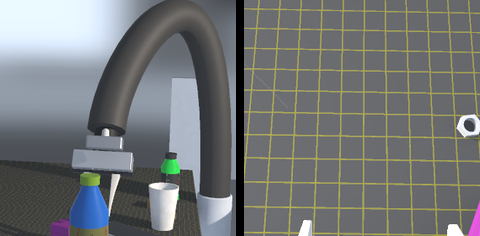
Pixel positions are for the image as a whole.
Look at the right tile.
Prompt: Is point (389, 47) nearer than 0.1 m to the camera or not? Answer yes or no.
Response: No.

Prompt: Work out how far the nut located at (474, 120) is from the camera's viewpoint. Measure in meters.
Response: 0.195

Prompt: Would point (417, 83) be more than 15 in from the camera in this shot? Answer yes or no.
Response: No.

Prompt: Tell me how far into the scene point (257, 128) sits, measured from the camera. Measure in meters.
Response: 0.193

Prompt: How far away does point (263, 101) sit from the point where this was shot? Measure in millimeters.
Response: 196

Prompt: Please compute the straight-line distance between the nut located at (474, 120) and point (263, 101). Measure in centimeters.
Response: 10.2

